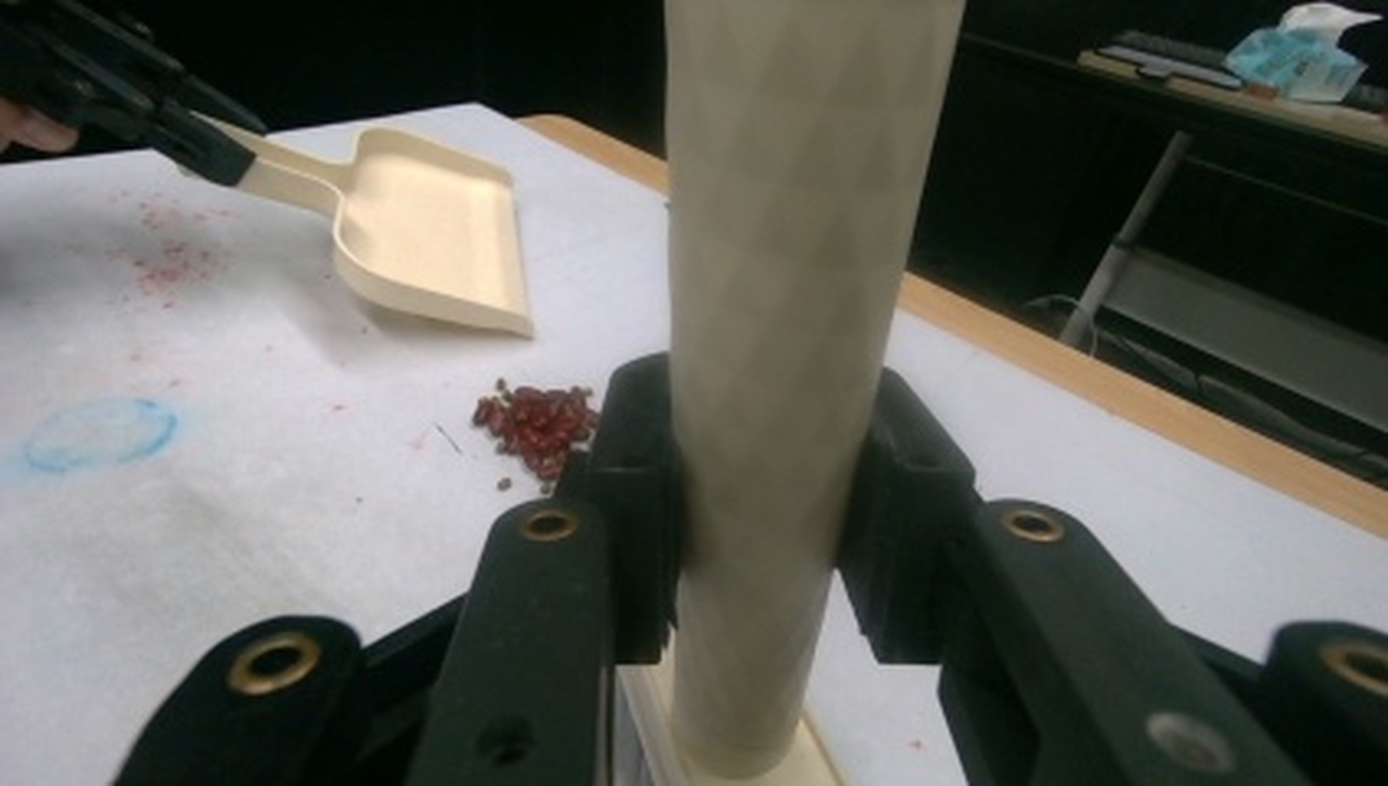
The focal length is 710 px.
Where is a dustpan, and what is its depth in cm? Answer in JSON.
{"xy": [417, 204], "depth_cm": 44.2}
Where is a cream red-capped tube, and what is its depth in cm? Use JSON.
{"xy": [806, 76], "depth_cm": 5.6}
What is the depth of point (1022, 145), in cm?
168.7
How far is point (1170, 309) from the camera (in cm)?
151.5
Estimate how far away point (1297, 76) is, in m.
1.01
